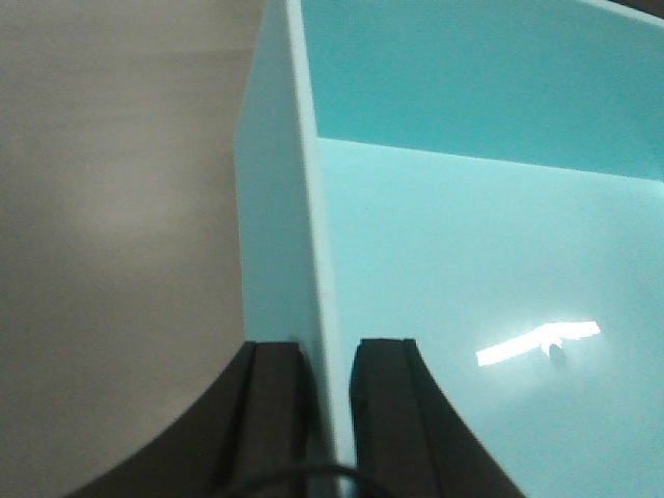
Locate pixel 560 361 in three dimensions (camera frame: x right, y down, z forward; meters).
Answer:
(0.110, 0.062, 0.237)

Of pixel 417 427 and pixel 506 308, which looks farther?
pixel 506 308

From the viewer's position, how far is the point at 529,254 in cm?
25.0

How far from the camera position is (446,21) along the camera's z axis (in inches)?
6.70

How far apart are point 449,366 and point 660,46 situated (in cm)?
14.6

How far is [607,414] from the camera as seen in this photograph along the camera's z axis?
0.779ft

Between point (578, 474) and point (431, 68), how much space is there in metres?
0.174

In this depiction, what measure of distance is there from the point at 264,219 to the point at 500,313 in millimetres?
131

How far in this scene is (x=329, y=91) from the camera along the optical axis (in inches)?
7.49

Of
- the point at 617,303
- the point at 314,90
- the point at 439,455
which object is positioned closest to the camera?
the point at 439,455

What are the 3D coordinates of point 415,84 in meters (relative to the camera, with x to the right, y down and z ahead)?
(0.036, -0.053, 0.192)

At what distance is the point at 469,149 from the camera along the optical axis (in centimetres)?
25.3

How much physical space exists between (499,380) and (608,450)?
2.67 inches

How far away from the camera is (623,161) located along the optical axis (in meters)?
0.288

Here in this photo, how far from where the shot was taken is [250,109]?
19.4 cm

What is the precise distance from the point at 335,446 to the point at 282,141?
71 millimetres

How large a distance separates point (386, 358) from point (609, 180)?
264mm

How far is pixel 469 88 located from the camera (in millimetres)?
200

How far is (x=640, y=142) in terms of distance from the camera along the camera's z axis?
0.276m

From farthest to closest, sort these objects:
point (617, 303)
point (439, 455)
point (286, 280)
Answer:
point (617, 303)
point (286, 280)
point (439, 455)

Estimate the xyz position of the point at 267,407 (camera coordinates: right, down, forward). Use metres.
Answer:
(-0.009, 0.030, 0.086)

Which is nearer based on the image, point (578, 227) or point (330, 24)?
point (330, 24)

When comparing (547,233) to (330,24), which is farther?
(547,233)
